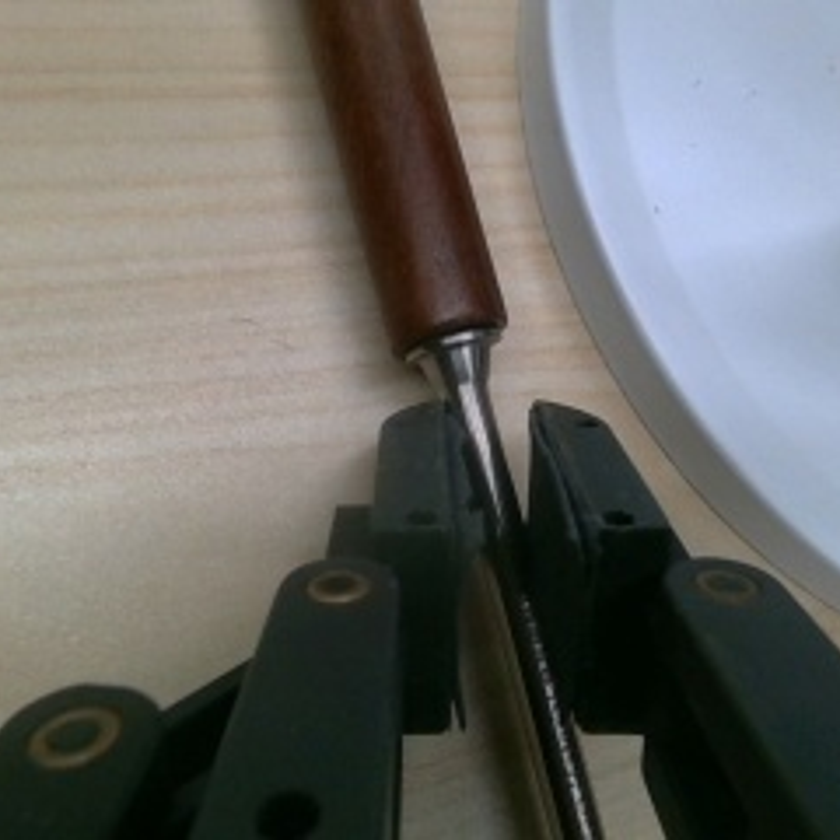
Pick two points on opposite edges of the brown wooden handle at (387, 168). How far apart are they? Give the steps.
True size ≈ 1.4 cm
Opposite edges: (346, 180), (458, 150)
Apparent size = sqrt((458 - 346)^2 + (180 - 150)^2) = 116 px
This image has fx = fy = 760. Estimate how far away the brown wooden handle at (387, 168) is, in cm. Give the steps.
Distance = focal length * true size / apparent size = 760 * 1.4 / 116 = 9.2 cm
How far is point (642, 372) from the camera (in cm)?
12.0
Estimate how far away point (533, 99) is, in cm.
12.7
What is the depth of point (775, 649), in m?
0.06
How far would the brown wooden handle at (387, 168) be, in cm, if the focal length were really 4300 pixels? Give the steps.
Distance = focal length * true size / apparent size = 4300 * 1.4 / 116 = 51.9 cm
